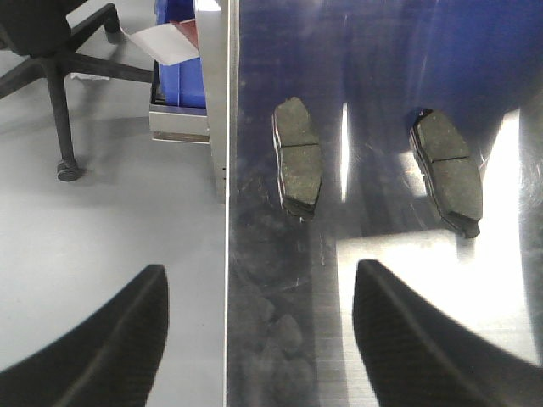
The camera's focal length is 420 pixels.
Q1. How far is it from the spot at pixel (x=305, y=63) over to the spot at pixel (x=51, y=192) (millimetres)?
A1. 1003mm.

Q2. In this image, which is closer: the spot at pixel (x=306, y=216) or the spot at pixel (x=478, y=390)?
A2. The spot at pixel (x=478, y=390).

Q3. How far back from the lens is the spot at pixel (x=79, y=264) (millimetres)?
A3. 1074mm.

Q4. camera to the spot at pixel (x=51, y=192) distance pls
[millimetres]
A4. 1162mm.

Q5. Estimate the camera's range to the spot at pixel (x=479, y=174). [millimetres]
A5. 336mm.

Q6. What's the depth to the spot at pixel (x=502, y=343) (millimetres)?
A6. 274mm.

